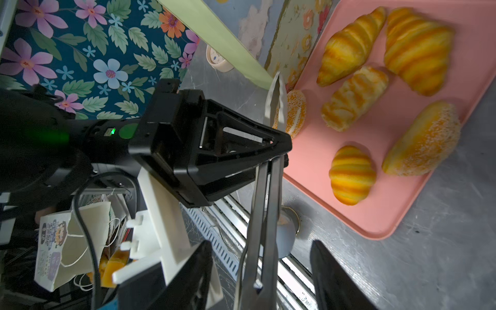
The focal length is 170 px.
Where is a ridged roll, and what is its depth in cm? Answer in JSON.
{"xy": [351, 175], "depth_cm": 26.9}
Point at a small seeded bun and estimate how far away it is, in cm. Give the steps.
Pixel: (295, 113)
Endpoints: (294, 137), (297, 90)
Apparent span = √((297 - 294)² + (137 - 90)²) = 47 px
Actual span ≈ 9.1 cm
Distance from the camera = focal length · actual span / apparent span = 170 · 9.1 / 47 = 32.9 cm
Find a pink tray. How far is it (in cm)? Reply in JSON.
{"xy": [389, 212], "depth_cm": 27.6}
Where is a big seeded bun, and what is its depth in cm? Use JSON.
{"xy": [424, 140], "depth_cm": 22.1}
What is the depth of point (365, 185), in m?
0.27
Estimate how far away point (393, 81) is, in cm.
30.0
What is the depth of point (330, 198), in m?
0.32
